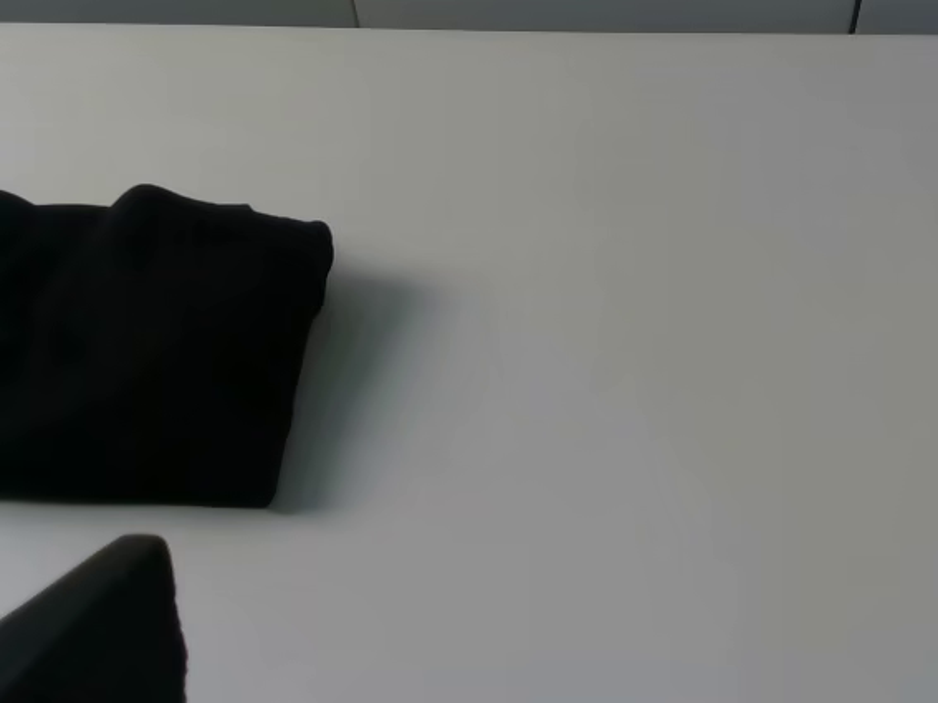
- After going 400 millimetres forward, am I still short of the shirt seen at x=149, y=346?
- no
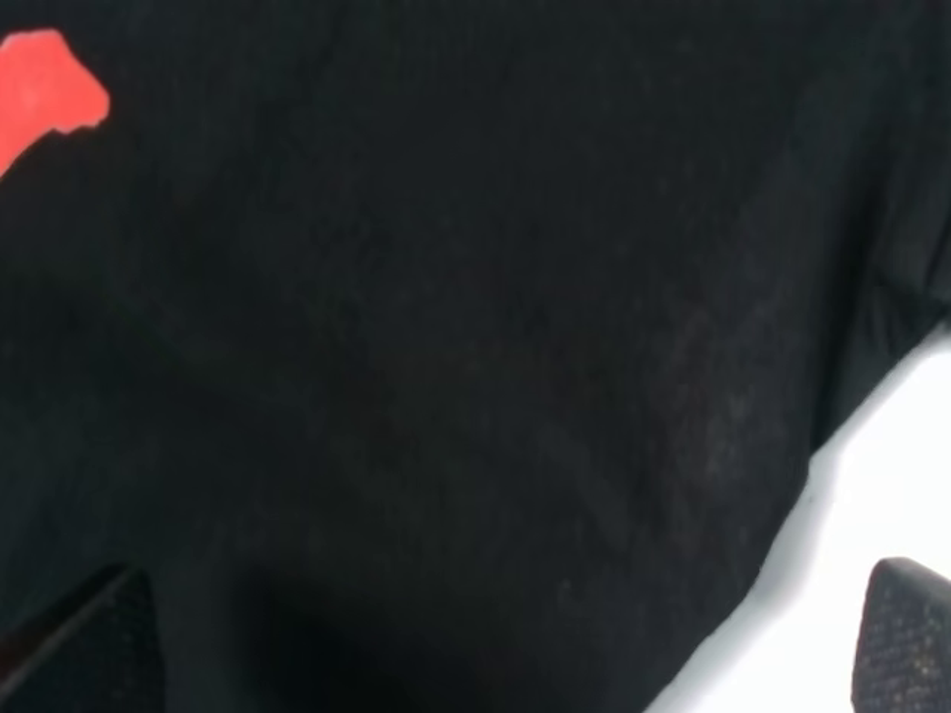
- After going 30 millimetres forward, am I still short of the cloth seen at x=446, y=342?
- no
